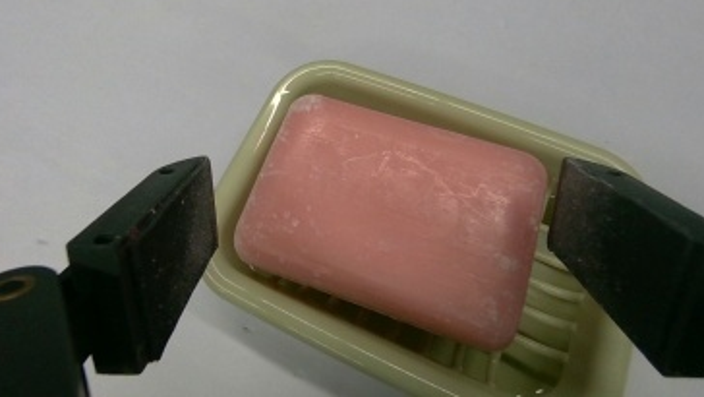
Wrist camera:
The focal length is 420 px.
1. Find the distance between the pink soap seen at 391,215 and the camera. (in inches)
4.3 in.
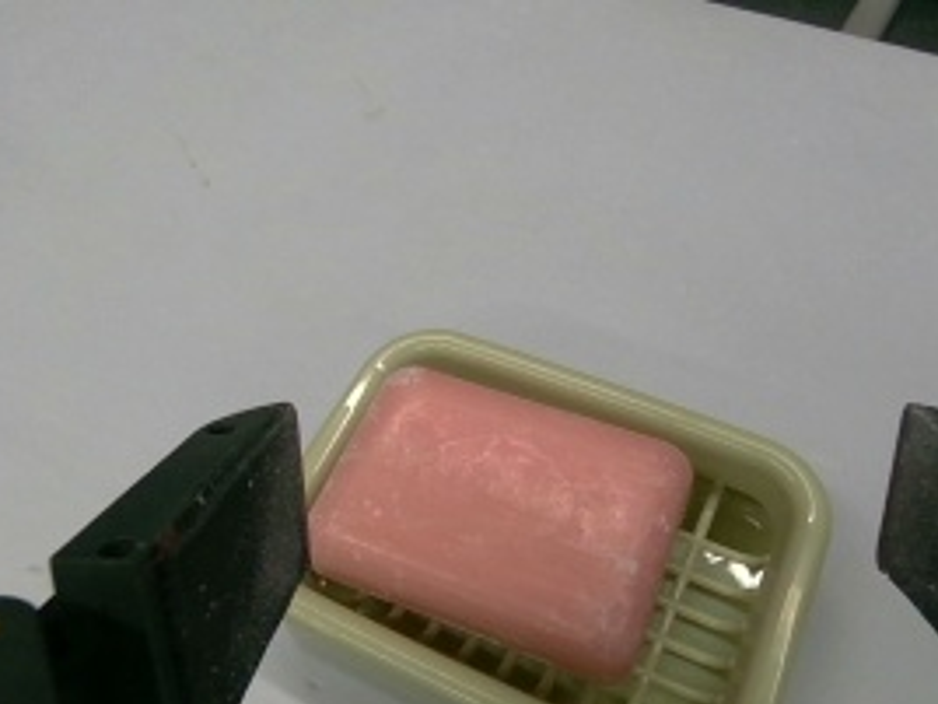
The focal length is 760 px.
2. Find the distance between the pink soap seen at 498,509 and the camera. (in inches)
6.4 in.
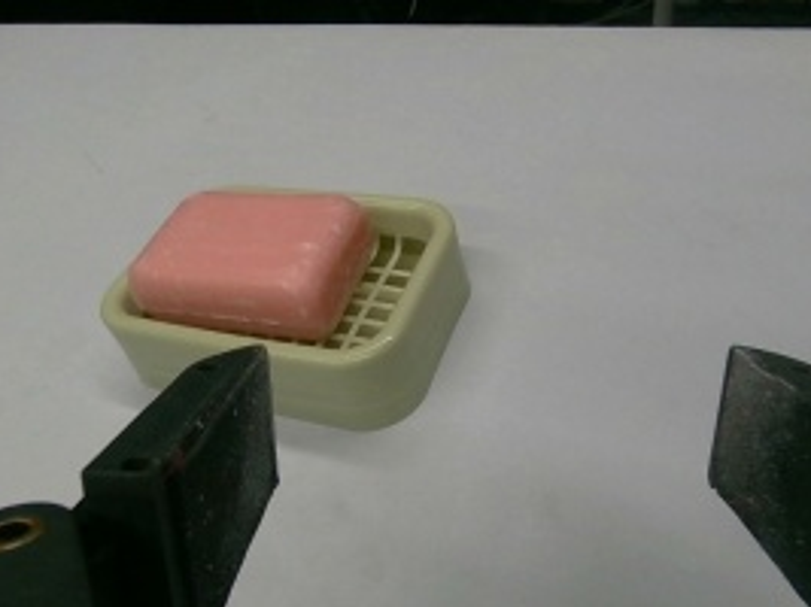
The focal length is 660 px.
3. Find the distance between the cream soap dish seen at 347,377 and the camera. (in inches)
8.1 in.
